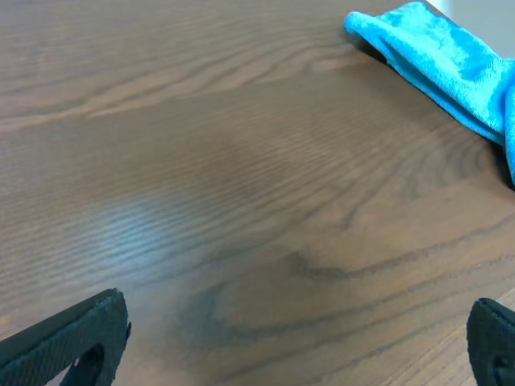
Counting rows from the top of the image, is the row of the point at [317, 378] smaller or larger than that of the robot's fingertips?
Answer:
Larger
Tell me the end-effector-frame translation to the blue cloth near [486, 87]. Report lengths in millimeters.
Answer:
Right by 198 millimetres, then up by 20 millimetres, then forward by 311 millimetres
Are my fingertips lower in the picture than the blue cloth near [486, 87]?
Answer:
Yes
